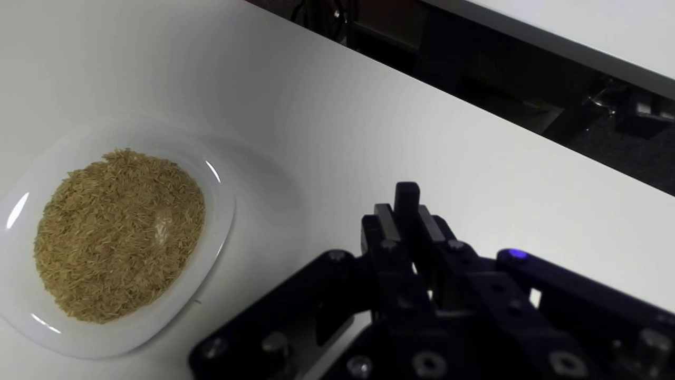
Find the distance between the spot at (500, 109) and the white bowl at (218, 211). Use a full sentence. -> A straight line from the spot at (500, 109) to the white bowl at (218, 211) would be 0.744 metres long.
How much more remote from the camera is the white bowl at (218, 211) than the spot at (338, 258)? Use a full sentence. -> Measured from the camera, the white bowl at (218, 211) sits behind the spot at (338, 258) by 0.219 metres.
0.42 metres — is the spot at (500, 109) closer than that to the camera? Yes or no? -> No
In terms of depth, which comes first from the camera: the spot at (652, 17) or the spot at (86, 212)? Use a full sentence. -> The nearer to the camera, of the spot at (652, 17) and the spot at (86, 212), is the spot at (86, 212).
The spot at (423, 139) or the spot at (565, 277): which one is farther away from the camera? Use a full sentence. -> Of the two, the spot at (423, 139) and the spot at (565, 277), the farther is the spot at (423, 139).
What distance separates the spot at (118, 264) from the camera? Use a full sentence. -> Looking through the camera, the spot at (118, 264) is about 0.327 metres away.
